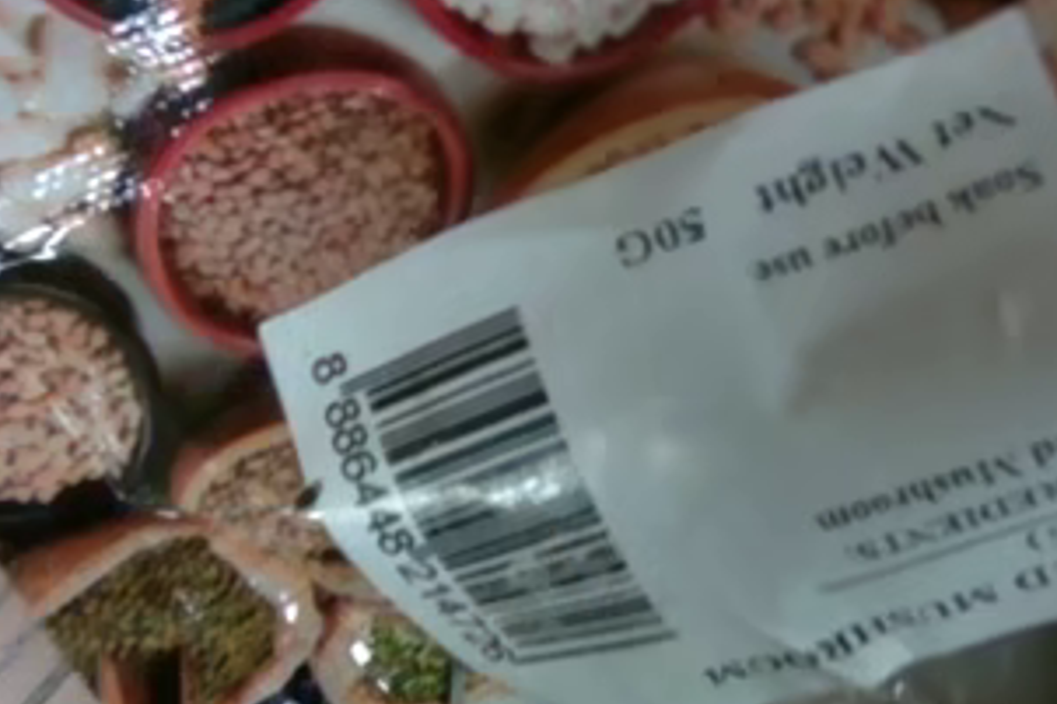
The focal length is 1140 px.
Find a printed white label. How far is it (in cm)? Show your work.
Position in the image: (743, 425)
Endpoints: (643, 161), (840, 678)
Size in pixels = sqrt((840 - 643)^2 + (678 - 161)^2) = 553 px
Actual size: about 4.2 cm
Depth = focal length * actual size / size in pixels = 1140 * 4.2 / 553 = 8.7 cm
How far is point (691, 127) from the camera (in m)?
0.079
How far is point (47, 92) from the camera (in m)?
0.075
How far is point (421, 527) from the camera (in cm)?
8.3
